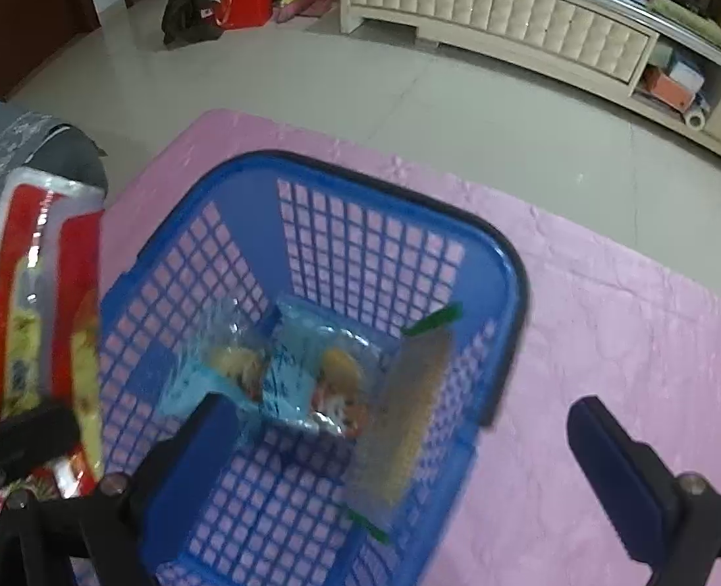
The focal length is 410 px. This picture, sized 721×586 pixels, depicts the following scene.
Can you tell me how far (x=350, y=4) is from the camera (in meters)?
1.072

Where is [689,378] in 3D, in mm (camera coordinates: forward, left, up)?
(217, -235, -64)

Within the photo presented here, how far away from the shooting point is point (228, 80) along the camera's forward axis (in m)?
1.068

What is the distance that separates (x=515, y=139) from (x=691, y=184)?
0.577m

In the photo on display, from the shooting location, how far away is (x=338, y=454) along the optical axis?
205 mm

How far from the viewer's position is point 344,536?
18.3 centimetres

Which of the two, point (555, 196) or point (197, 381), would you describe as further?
point (555, 196)

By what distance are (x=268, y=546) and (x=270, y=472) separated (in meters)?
0.042

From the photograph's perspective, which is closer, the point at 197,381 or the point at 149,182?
the point at 197,381

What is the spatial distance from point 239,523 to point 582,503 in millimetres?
192

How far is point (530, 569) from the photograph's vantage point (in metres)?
0.170

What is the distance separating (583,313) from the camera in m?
0.247

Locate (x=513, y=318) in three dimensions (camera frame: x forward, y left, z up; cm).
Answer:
(12.9, -5.1, -0.9)

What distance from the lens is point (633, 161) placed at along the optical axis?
88.0cm

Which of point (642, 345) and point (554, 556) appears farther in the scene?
point (642, 345)

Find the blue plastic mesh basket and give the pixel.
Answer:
(465,244)

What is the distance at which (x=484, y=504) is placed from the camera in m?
0.192

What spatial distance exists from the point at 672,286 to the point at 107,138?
1326 mm
